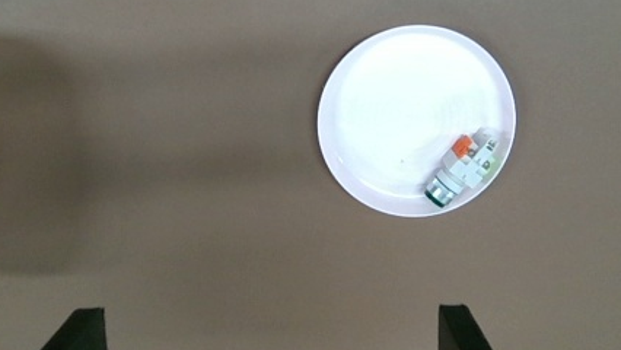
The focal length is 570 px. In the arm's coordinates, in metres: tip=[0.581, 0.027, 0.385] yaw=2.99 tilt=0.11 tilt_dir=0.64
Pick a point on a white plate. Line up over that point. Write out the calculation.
White plate: at (414, 88)
Going straight down, the gripper lands at: (325, 97)
Offset right in the image: about 0.084 m
Offset up in the image: about 0.007 m
Image right, in the arm's axes = (cos(yaw), sin(yaw)) = (cos(2.99), sin(2.99)) = (-0.989, 0.151)
Image up, in the arm's axes = (-sin(yaw), cos(yaw)) = (-0.151, -0.989)
Move = offset right * image right + offset up * image up = 0.084 * (-0.989, 0.151) + 0.007 * (-0.151, -0.989) = (-0.084, 0.006) m
New position = tip + move = (0.581, 0.027) + (-0.084, 0.006) = (0.497, 0.033) m
Length of the move = sqrt((-0.084)^2 + 0.006^2) = 0.084 m
Already lined up (within 0.02 m)? 0.084 >= 0.02, so no
